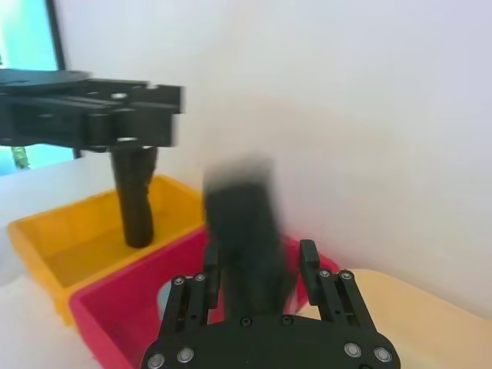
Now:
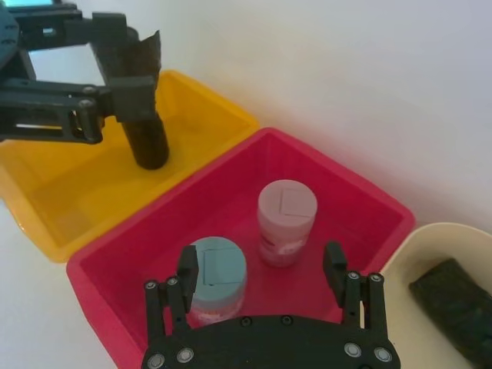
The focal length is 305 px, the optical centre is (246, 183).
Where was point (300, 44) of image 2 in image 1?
[254, 156]
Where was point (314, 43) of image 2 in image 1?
[262, 155]
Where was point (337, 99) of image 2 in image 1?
[281, 192]
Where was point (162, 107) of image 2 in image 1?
[152, 200]
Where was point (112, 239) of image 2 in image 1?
[107, 283]
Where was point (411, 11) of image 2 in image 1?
[315, 135]
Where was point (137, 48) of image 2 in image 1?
[142, 153]
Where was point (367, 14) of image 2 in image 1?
[292, 137]
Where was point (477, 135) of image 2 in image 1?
[369, 209]
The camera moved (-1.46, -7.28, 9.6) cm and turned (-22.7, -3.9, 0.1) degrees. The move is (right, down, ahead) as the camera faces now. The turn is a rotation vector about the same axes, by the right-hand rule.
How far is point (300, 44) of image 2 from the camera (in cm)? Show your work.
Same point in image 1: (254, 156)
Lens distortion: small
Corrected for the turn = (254, 156) rotated by (22.7, 3.9, -0.1) degrees = (277, 22)
Disparity in x = 277 - 300 = -23 px
Pixels from centre = 277 - 246 = 31 px
Depth = (focal length * move right - pixels from centre * move ahead) / disparity = (305 * (-1.46) - 31 * 9.6) / (-23) = (-445.3 - 297.6) / (-23) = -742.9 / (-23) = 32.3 cm
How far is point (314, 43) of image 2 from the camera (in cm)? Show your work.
Same point in image 1: (262, 155)
Lens distortion: small
Corrected for the turn = (262, 155) rotated by (22.7, 3.9, -0.1) degrees = (286, 20)
Disparity in x = 286 - 314 = -28 px
Pixels from centre = 286 - 246 = 40 px
Depth = (focal length * move right - pixels from centre * move ahead) / disparity = (305 * (-1.46) - 40 * 9.6) / (-28) = (-445.3 - 384) / (-28) = -829.3 / (-28) = 29.6 cm
